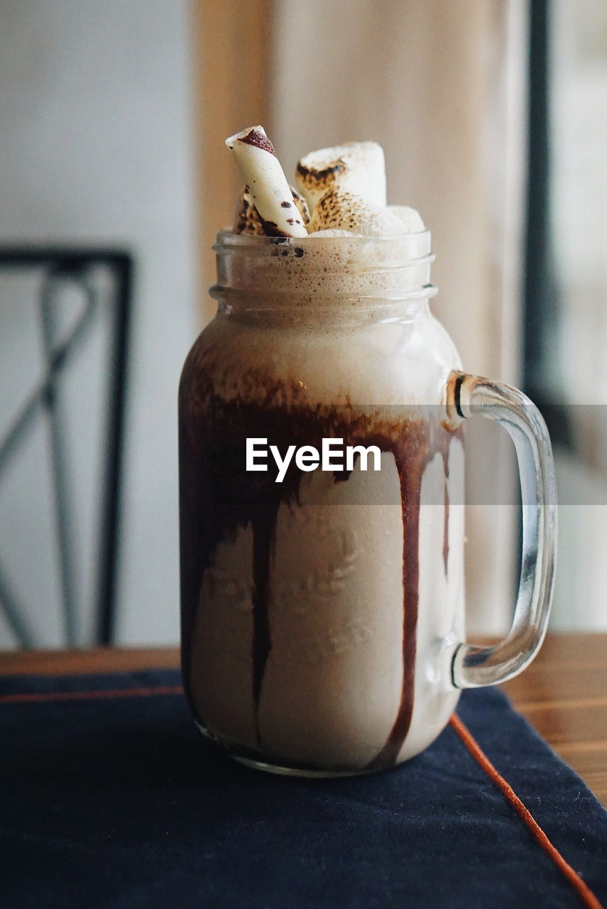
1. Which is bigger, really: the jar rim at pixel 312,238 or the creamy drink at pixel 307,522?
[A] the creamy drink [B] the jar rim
A
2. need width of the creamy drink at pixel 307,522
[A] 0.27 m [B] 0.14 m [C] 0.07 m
C
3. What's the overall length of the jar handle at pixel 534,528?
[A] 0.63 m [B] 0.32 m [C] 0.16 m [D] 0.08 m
D
